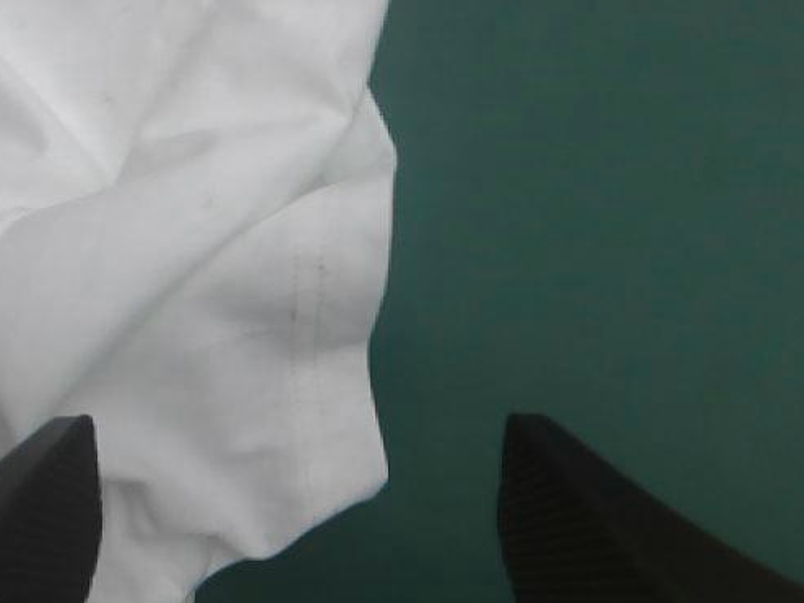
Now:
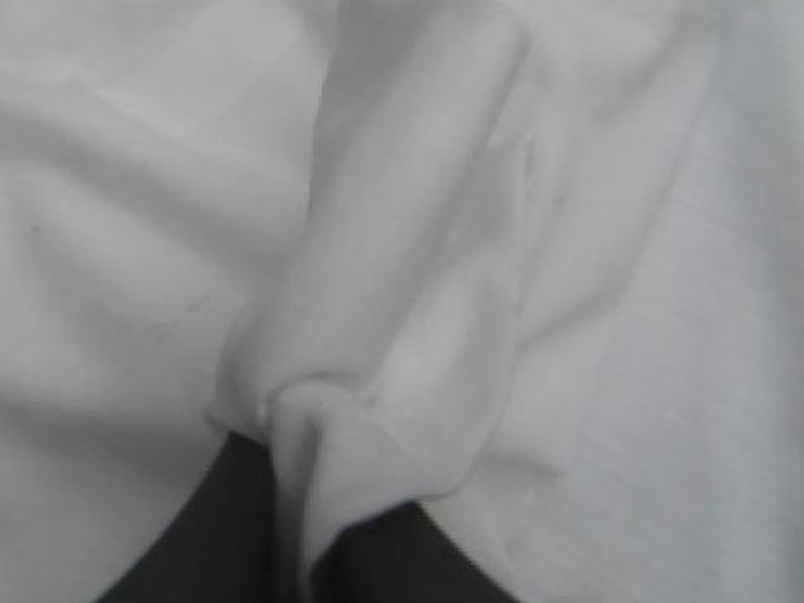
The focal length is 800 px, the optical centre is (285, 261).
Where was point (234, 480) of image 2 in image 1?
on the gripper
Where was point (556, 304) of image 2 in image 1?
out of view
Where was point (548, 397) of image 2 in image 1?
[5, 143]
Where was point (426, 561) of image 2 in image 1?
on the gripper
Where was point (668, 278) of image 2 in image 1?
[92, 38]
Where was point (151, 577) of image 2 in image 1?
on the gripper
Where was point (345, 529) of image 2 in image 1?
on the gripper
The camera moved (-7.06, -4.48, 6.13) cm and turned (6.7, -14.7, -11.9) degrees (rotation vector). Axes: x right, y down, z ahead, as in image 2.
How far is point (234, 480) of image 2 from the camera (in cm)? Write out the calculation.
In image 1: it moves with the camera, so can't triangulate
Depth ≈ 9.7 cm
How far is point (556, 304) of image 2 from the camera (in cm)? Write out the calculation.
In image 1: out of view, so can't triangulate
Depth ≈ 18.0 cm
